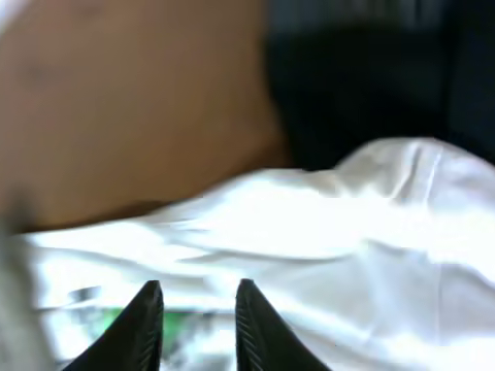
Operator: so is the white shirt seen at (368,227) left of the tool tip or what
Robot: No.
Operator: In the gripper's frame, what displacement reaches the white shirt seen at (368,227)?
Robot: Right 9.0 cm / down 2.4 cm / forward 8.2 cm.
